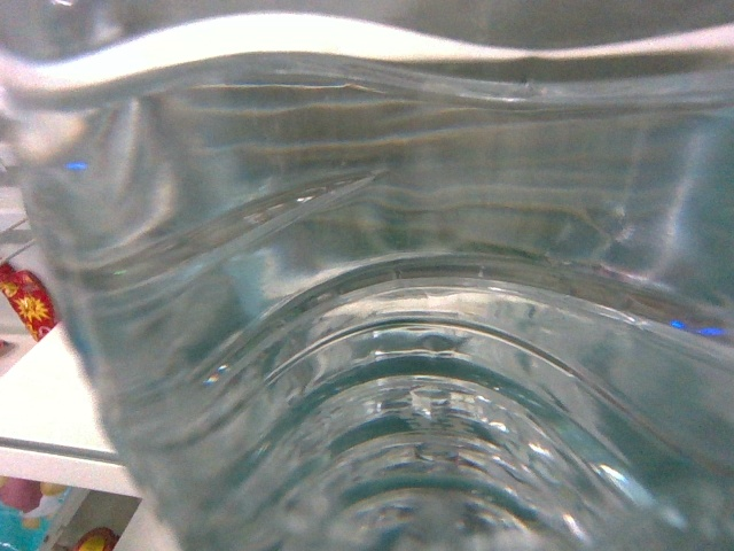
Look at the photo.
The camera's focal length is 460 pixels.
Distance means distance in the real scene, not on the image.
the point at column 13, row 280 distance from the point at column 93, row 372:
26.8 inches.
less depth (the point at column 13, row 280 vs the point at column 93, row 372):
The point at column 93, row 372.
